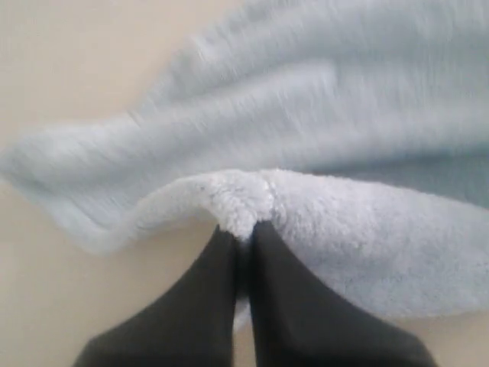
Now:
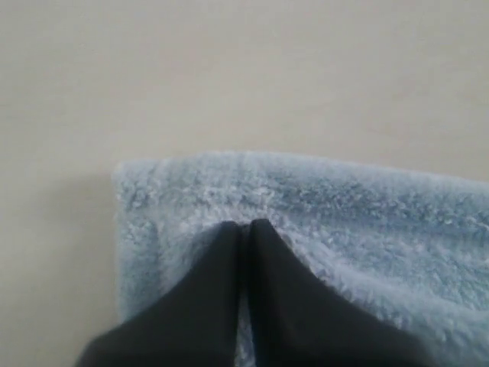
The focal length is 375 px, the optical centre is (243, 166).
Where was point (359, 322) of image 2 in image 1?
on the gripper
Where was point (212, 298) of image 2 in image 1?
on the gripper
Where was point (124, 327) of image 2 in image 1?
on the gripper
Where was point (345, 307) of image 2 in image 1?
on the gripper
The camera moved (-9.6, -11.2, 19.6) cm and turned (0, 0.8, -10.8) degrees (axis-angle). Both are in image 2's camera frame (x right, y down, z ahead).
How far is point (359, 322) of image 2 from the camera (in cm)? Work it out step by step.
Match in image 1: it moves with the camera, so can't triangulate
Estimated depth ≈ 6.2 cm
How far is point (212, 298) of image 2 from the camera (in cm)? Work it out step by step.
Match in image 1: it moves with the camera, so can't triangulate
Estimated depth ≈ 7.2 cm
